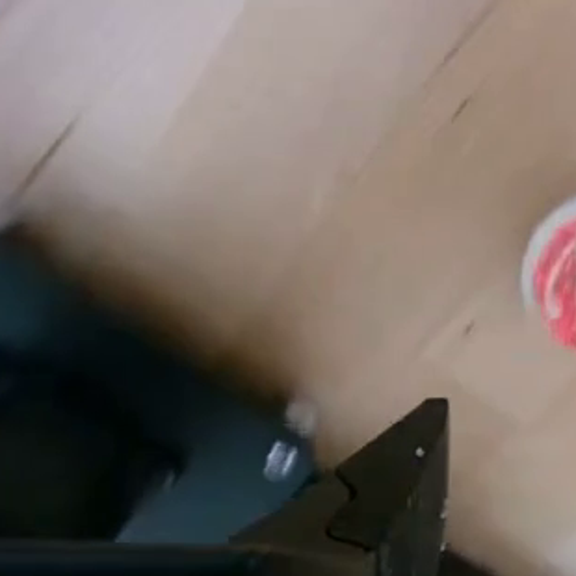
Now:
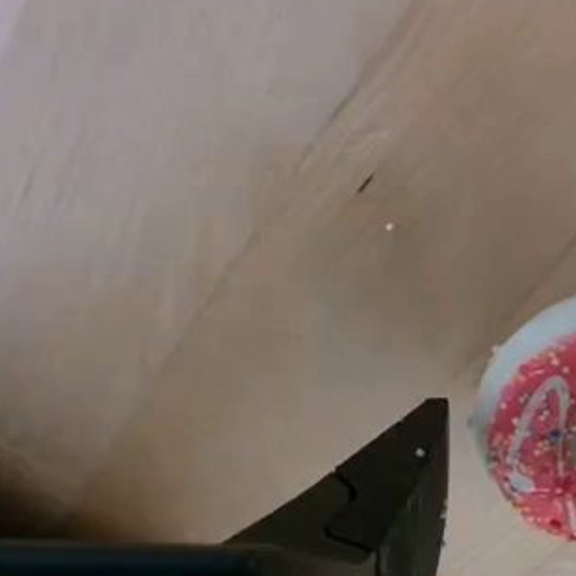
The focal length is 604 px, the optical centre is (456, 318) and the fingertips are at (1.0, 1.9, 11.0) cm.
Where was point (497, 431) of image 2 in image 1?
[538, 273]
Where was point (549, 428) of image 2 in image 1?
[572, 273]
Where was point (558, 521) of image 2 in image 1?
out of view
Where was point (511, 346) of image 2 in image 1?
[552, 215]
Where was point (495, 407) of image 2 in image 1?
[538, 257]
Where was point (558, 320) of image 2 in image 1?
out of view
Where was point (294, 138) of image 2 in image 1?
[414, 79]
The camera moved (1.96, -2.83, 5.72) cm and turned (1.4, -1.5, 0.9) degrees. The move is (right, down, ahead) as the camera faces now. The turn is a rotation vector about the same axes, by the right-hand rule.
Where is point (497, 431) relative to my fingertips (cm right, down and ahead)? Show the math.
Match in image 1: (538, 273)
Lens distortion: small
Without the rotation = (538, 273) rotated by (-1.4, 1.5, -0.9) degrees = (553, 286)
Shift in y = 286 - 431 = -145 px
Pixels from centre = 286 - 318 = -32 px
Depth = (focal length * move down - pixels from centre * move ahead) / shift = (604 * (-2.83) - (-32) * 5.72) / (-145) = (-1709.32 - (-183.04)) / (-145) = -1526.28 / (-145) = 10.5 cm
Right of the camera = (x - centre x) * depth / focal length = (497 - 456) * 10.5 / 604 = 0.7 cm
Down from the camera = (y - centre y) * depth / focal length = (431 - 318) * 10.5 / 604 = 2.0 cm
From the fingertips = (right, down, depth) - fingertips = (0.7, 2.0, 10.5) - (1.0, 1.9, 11.0) = (-0.3, 0.1, -0.5) cm
Between the fingers? yes
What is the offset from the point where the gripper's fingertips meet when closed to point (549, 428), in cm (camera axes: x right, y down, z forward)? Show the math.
Match in image 1: (572, 273)
Lens distortion: small
Without the rotation = (572, 273) rotated by (-1.4, 1.5, -0.9) degrees = (588, 286)
Shift in y = 286 - 428 = -142 px
Pixels from centre = 286 - 318 = -32 px
Depth = (focal length * move down - pixels from centre * move ahead) / shift = (604 * (-2.83) - (-32) * 5.72) / (-142) = (-1709.32 - (-183.04)) / (-142) = -1526.28 / (-142) = 10.7 cm
Right of the camera = (x - centre x) * depth / focal length = (549 - 456) * 10.7 / 604 = 1.6 cm
Down from the camera = (y - centre y) * depth / focal length = (428 - 318) * 10.7 / 604 = 1.9 cm
From the fingertips = (right, down, depth) - fingertips = (1.6, 1.9, 10.7) - (1.0, 1.9, 11.0) = (0.6, 0.0, -0.3) cm
Between the fingers? yes
